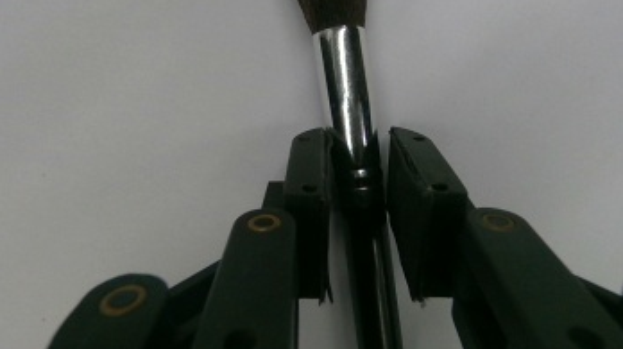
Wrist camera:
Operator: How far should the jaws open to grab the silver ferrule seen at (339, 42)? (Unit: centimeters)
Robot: 1.0 cm.
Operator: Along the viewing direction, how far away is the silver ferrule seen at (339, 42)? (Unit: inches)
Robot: 3.5 in.
